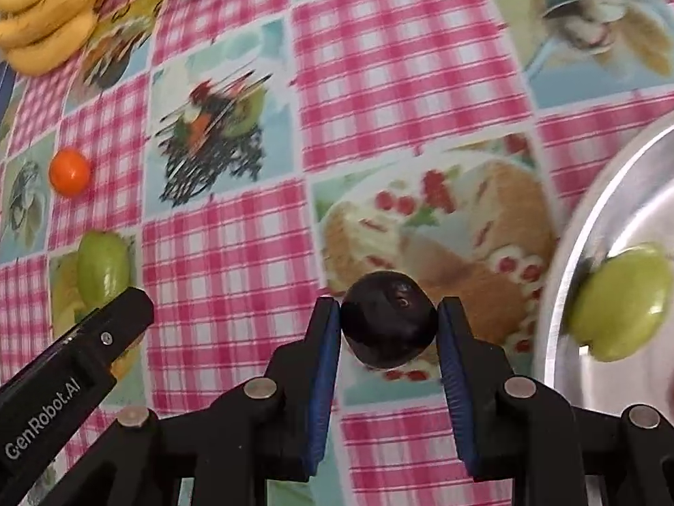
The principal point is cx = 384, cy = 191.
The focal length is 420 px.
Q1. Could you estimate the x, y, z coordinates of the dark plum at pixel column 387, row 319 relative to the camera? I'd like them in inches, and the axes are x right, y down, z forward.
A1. (0.0, 1.3, 4.5)

